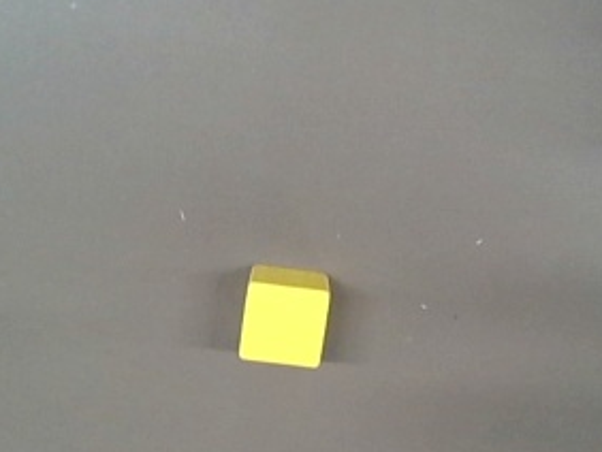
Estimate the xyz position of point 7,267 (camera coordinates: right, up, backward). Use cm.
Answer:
(-19.3, -2.8, -54.8)

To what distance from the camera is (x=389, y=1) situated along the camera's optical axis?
510 millimetres

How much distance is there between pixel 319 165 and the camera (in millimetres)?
530

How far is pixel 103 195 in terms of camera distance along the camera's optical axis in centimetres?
53.7

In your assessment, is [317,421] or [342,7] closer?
[342,7]

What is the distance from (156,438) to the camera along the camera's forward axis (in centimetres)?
56.8

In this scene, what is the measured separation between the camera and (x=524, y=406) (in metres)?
0.556

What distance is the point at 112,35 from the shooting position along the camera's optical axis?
519mm

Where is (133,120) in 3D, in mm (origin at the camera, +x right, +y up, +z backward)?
(-105, 66, -528)

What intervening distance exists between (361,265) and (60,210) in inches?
7.81

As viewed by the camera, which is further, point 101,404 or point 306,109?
point 101,404

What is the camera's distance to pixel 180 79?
523mm

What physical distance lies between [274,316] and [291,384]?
81 mm

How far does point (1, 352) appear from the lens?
1.836 ft

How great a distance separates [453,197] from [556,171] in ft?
0.220

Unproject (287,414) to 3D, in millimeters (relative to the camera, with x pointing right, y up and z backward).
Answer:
(-9, -130, -562)

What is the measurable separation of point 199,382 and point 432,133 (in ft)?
0.745

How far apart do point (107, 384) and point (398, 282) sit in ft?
0.685

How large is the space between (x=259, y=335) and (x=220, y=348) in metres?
0.064

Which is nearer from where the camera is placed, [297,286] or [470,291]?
[297,286]

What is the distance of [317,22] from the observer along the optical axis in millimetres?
514
